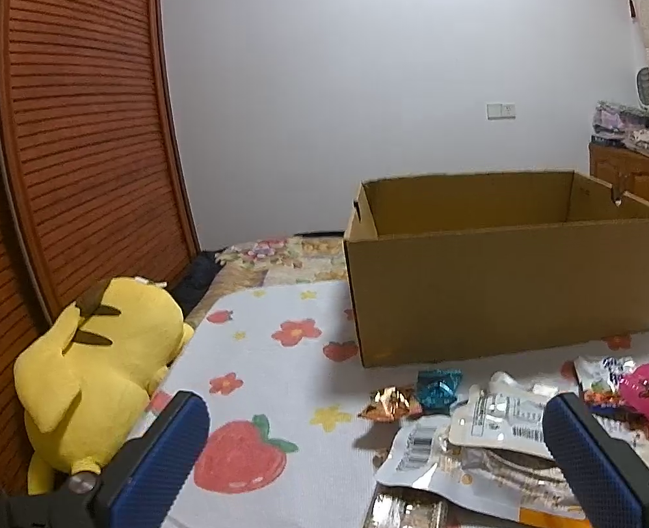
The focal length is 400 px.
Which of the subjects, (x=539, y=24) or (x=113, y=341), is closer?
(x=113, y=341)

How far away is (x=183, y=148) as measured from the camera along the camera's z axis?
2176 mm

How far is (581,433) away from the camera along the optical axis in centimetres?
7.5

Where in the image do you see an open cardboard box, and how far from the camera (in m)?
(504,278), 0.295 m

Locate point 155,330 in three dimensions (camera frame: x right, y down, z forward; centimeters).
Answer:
(-29.9, 11.1, 64.9)

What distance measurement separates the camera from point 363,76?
1.961 metres

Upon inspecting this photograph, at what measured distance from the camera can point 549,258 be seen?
0.927ft

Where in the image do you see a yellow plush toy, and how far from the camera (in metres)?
(101, 362), 0.576 metres

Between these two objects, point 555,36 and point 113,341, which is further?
point 555,36

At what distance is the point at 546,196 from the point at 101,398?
723mm

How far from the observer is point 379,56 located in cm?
191.2

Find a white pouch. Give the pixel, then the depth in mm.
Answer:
(504, 421), 212 mm

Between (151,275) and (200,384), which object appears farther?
(151,275)

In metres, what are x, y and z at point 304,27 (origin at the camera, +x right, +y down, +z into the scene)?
(-0.144, -1.263, 1.880)

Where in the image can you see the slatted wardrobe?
[23,141]

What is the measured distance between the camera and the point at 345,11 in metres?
1.831

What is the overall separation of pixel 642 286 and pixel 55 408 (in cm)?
74.6

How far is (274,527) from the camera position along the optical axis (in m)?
0.207

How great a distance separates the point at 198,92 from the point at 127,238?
4.699ft

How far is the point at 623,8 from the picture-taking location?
1.568 metres

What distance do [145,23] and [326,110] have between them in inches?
46.85
